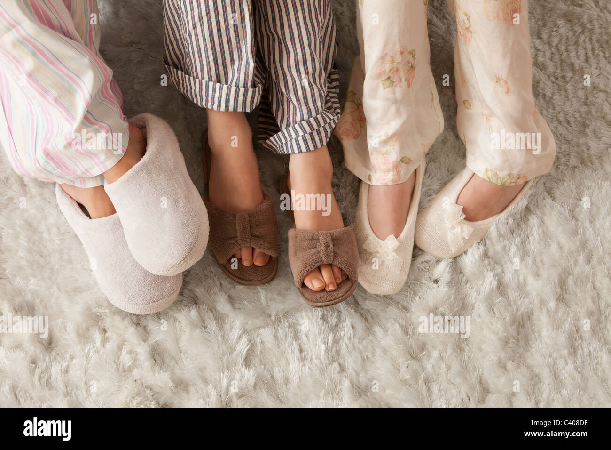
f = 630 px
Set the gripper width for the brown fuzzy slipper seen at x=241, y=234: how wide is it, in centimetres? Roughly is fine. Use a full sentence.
The estimated width of the brown fuzzy slipper seen at x=241, y=234 is 9 cm.

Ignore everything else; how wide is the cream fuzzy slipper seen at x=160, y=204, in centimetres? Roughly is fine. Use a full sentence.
In reality, the cream fuzzy slipper seen at x=160, y=204 is 10 cm wide.

